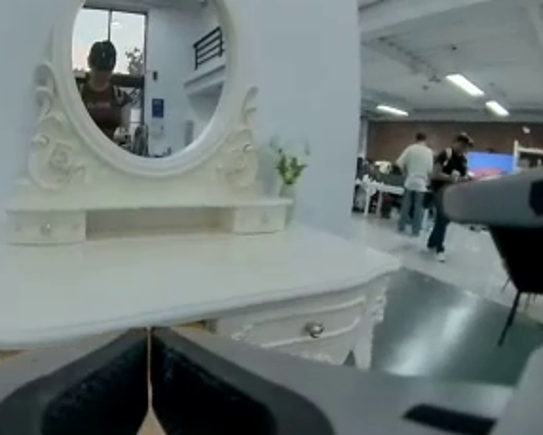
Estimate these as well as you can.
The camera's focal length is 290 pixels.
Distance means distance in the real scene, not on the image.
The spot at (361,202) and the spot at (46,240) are 646.3 cm apart.
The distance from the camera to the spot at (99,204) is 54.4 cm.
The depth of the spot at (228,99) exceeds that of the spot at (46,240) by 33.4 cm.
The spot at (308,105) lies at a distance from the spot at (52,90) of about 85.1 cm.
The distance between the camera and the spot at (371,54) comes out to 419.0 cm.
